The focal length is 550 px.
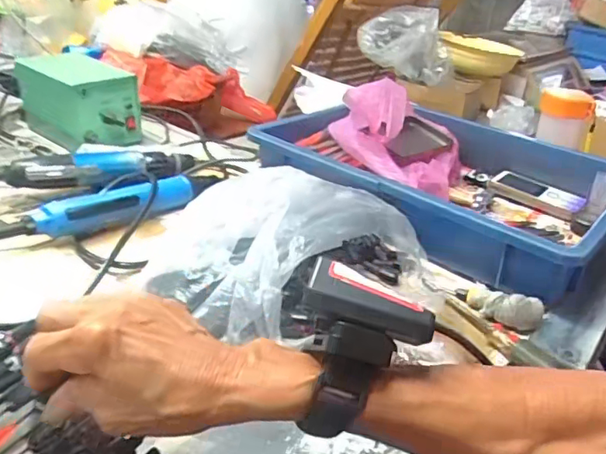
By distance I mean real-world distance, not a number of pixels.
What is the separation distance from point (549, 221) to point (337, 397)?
475 millimetres

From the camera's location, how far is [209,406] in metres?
0.277

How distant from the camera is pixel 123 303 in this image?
0.303 meters

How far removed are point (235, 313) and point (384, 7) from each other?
112.7 centimetres

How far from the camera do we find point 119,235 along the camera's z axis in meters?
0.588

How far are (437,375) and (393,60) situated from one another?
79.3cm

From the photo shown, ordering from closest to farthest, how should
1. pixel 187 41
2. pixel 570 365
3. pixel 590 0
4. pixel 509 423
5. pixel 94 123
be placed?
1. pixel 509 423
2. pixel 570 365
3. pixel 94 123
4. pixel 187 41
5. pixel 590 0

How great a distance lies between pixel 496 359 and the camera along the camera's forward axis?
45.0cm

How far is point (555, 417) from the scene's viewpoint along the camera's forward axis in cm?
26.2

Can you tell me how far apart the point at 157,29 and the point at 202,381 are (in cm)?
92.7

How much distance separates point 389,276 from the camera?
54.0cm

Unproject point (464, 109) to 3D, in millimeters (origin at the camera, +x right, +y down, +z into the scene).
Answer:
(311, -226, 1015)

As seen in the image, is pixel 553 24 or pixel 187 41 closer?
pixel 187 41

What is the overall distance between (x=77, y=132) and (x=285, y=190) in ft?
1.269

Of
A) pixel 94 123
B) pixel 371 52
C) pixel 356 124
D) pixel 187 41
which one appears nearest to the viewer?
pixel 356 124

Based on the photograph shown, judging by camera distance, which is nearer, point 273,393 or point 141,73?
point 273,393

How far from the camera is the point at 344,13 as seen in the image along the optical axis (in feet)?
4.111

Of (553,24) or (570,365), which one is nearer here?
(570,365)

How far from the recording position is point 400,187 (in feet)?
1.807

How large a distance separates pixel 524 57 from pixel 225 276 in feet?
2.993

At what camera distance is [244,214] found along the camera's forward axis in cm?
52.0

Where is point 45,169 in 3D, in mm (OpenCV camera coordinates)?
(-275, -63, 642)

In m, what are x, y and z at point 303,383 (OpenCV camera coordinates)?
(0.001, 0.079, 0.279)
